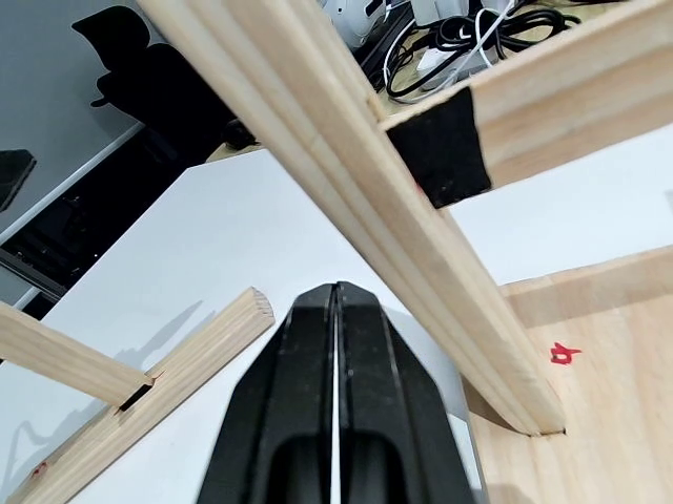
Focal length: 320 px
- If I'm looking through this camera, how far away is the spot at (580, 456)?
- ~10.4 cm.
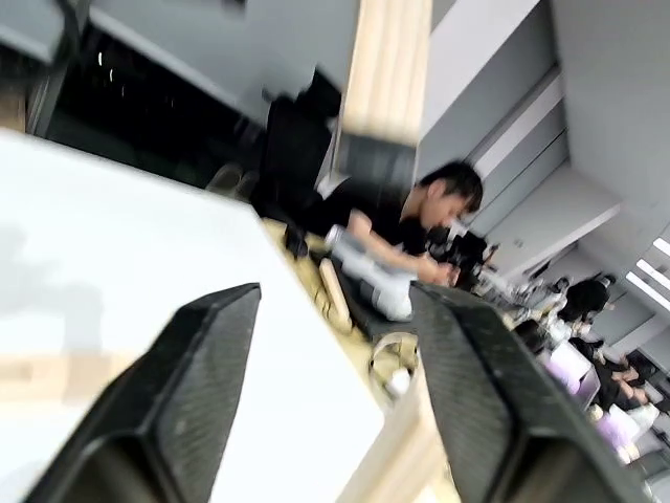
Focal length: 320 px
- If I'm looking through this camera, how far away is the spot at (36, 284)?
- ~29.4 cm.
